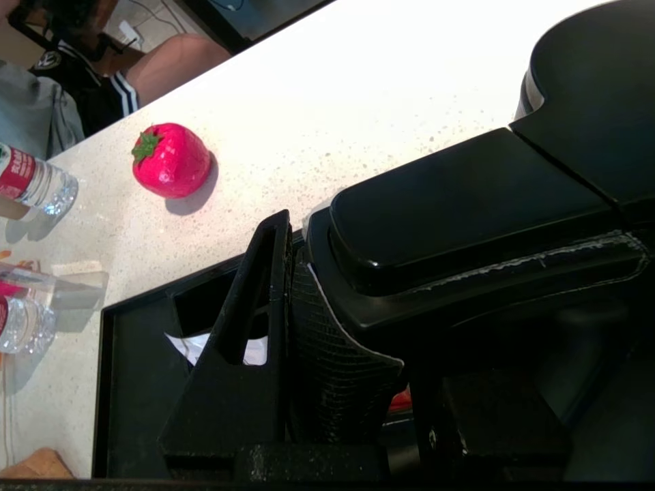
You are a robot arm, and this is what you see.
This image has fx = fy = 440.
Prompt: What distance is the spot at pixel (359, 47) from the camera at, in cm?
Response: Its depth is about 41.4 cm.

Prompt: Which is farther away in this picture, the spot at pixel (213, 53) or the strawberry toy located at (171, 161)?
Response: My answer is the spot at pixel (213, 53).

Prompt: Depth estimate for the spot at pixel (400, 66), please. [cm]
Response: Estimated at 38.5 cm.

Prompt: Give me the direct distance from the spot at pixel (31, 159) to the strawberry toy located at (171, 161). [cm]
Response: About 27.0 cm.

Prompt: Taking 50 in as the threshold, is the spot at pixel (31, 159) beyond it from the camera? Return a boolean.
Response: false

